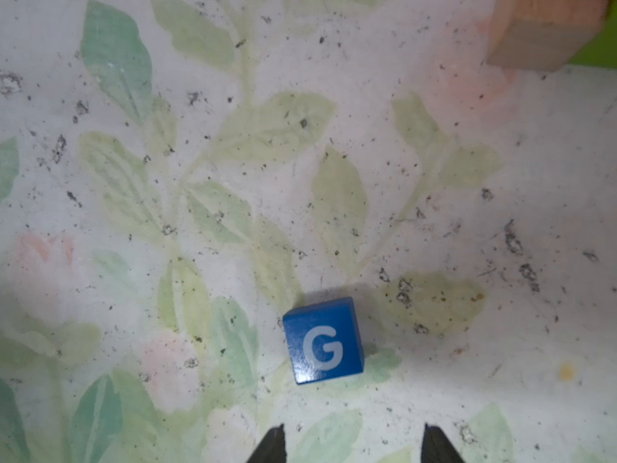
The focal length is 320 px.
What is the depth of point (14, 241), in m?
0.159
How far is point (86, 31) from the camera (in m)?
0.147
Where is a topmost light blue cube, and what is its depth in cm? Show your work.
Pixel: (320, 326)
Opposite edges: (288, 348), (358, 334)
Apparent span = √((358 − 288)² + (348 − 334)²) = 71 px
Actual span ≈ 3.1 cm
Distance from the camera = focal length × actual span ÷ apparent span = 320 × 3.1 ÷ 71 = 14.0 cm
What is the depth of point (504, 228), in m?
0.140
